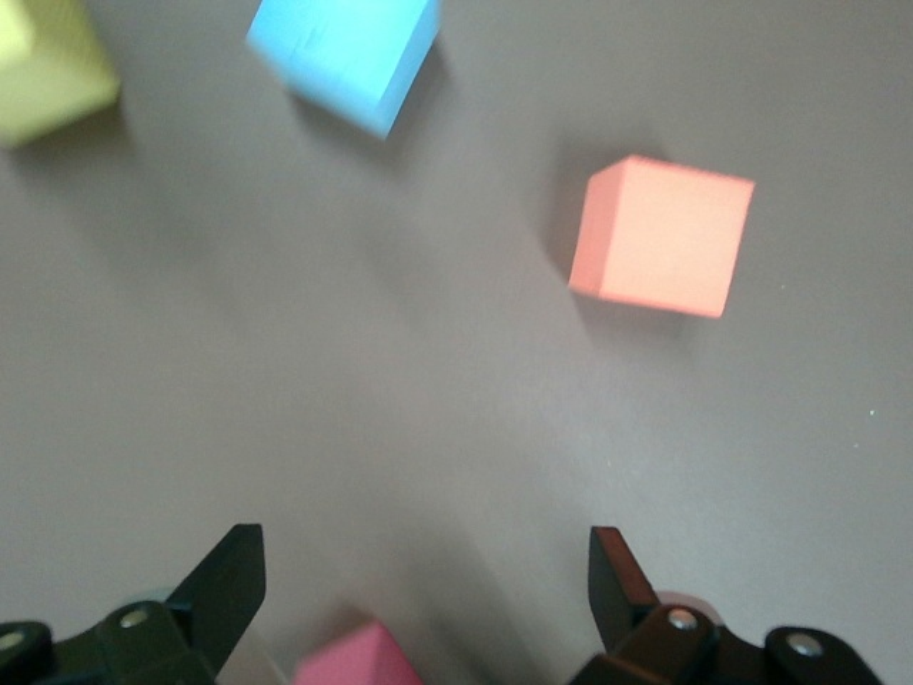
In the camera's view, which way would the pink block near x=661, y=224 need to slide to line up with the yellow cube near x=59, y=77: right or left?
left
To pan the camera from the pink block near x=661, y=224 toward the yellow cube near x=59, y=77, which way should it turn, right or left?
left
